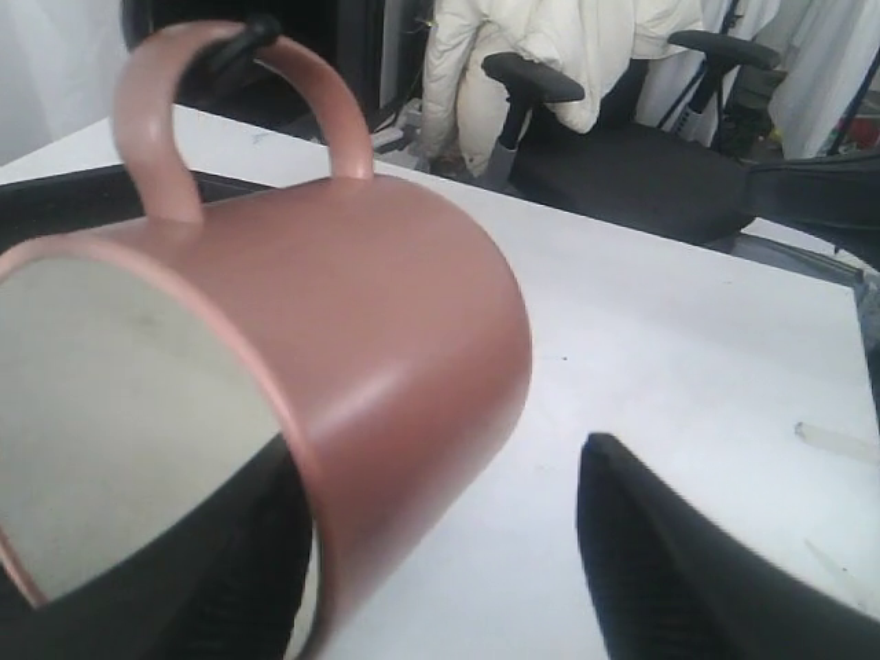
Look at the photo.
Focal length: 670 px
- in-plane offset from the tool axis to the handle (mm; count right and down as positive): [-48, -68]
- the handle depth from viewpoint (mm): 113
